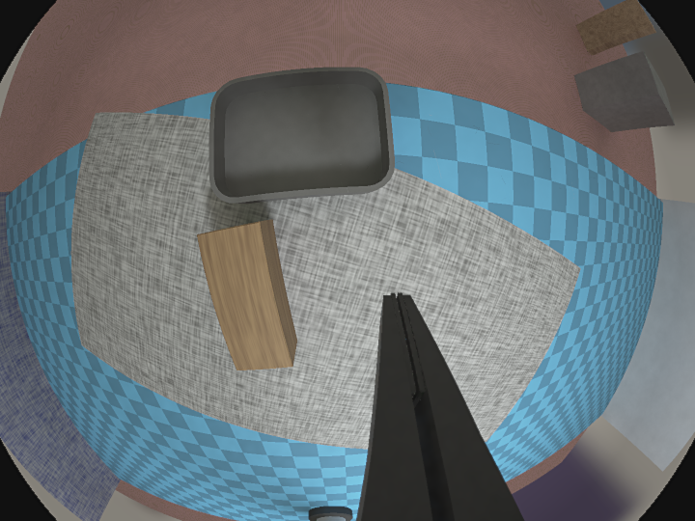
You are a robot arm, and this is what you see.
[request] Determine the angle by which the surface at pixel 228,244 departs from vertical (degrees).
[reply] 90
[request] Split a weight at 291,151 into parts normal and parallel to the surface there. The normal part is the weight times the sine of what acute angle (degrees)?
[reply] 90
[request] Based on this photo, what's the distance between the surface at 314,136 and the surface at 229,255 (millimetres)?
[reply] 111
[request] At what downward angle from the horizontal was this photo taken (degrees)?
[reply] 77
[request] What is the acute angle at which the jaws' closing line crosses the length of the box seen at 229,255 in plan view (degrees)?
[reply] 83
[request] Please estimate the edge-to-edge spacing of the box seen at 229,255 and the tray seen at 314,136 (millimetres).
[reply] 15
